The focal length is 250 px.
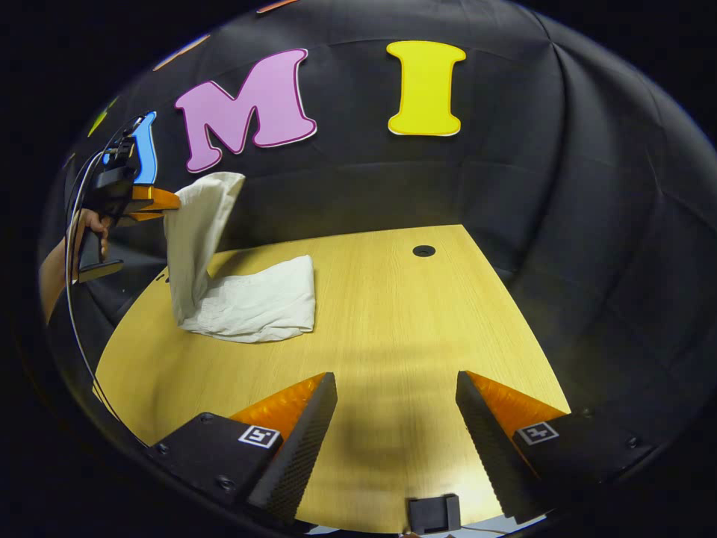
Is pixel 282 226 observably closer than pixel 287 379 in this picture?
No

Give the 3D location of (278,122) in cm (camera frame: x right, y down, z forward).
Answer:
(-19.1, -36.5, 41.6)

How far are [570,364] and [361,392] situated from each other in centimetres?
73.0

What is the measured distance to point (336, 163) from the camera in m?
0.51

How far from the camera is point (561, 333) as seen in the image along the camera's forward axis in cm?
51.8

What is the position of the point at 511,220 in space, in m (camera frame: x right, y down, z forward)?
(0.426, -0.160, 0.560)

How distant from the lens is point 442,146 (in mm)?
461

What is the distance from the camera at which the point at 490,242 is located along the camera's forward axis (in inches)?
25.03

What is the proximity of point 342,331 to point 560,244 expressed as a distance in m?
0.60

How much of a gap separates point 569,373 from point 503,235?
1.970 ft

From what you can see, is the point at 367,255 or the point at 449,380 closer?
the point at 449,380

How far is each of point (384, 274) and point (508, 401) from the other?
425mm

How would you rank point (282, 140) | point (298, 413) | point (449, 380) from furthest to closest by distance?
point (282, 140)
point (449, 380)
point (298, 413)

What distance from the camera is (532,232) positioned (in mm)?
547

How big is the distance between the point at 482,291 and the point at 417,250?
20.6 centimetres

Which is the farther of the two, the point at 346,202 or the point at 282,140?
the point at 346,202

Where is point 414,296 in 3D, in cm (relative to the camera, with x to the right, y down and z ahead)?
(10.3, 5.8, 43.4)

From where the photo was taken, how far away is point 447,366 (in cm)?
29.4

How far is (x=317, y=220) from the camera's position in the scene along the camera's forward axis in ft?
2.10

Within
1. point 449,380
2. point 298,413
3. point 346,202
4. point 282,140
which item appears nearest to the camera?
point 298,413

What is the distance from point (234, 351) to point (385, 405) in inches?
11.49

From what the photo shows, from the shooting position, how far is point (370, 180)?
1.790 feet

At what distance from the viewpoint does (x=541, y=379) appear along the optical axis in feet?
0.74
